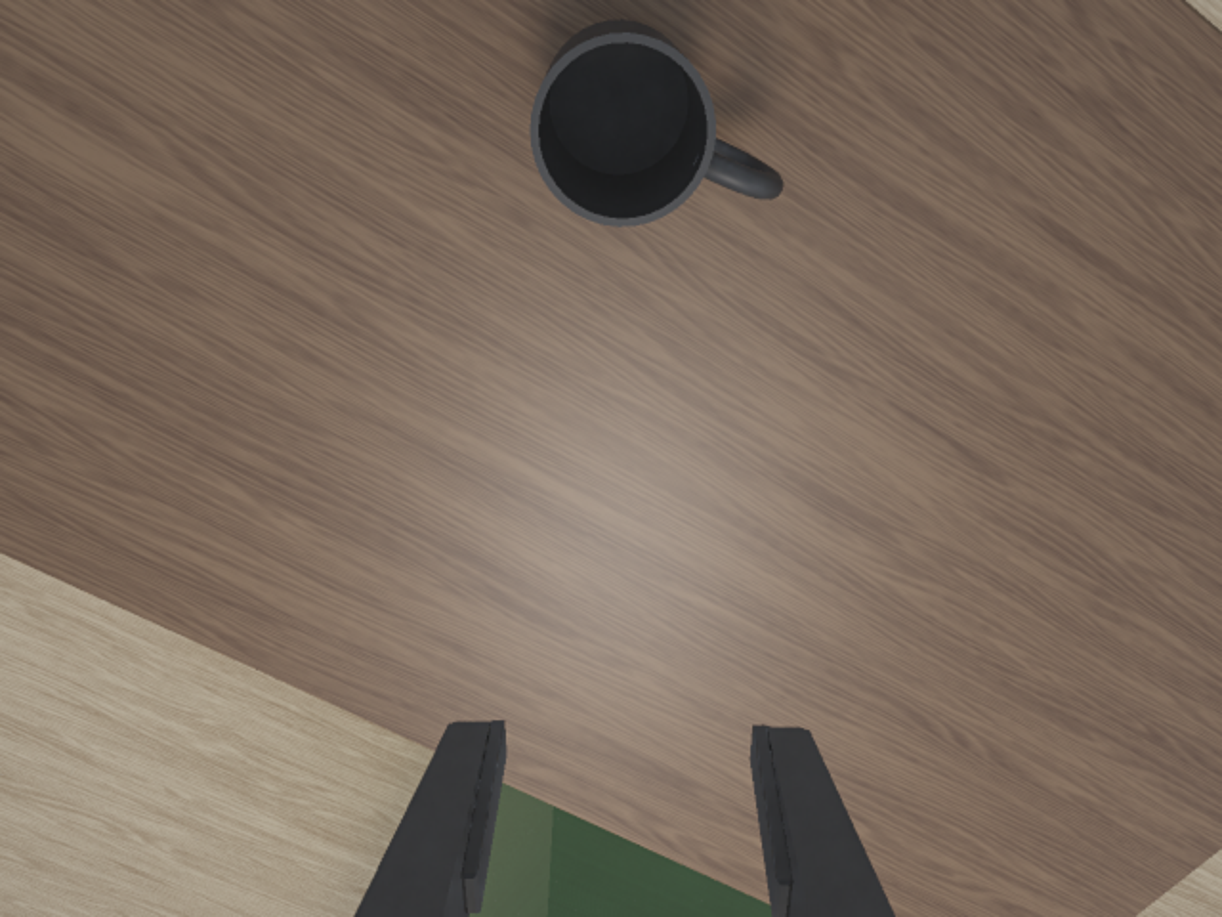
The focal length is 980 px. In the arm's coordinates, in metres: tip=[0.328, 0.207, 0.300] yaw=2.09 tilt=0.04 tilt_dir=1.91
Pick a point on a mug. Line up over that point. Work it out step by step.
Mug: pixel (632, 128)
Going straight down, the gripper lands at: (608, 216)
Gap right in the image ≈ 0.010 m
Gap up in the image ≈ 0.038 m
Image right, in the arm's axes = (cos(yaw), sin(yaw)) = (cos(2.09), sin(2.09)) = (-0.496, 0.868)
Image up, in the arm's axes = (-sin(yaw), cos(yaw)) = (-0.868, -0.496)
Move = gap right · image right + gap up · image up = 0.010 · (-0.496, 0.868) + 0.038 · (-0.868, -0.496) = (-0.038, -0.010) m
New position = tip + move = (0.328, 0.207) + (-0.038, -0.010) = (0.290, 0.197) m
Distance to move = √((-0.038)² + (-0.010)²) = 0.039 m
Lined up already (within 0.02 m)? 0.039 ≥ 0.02, so no
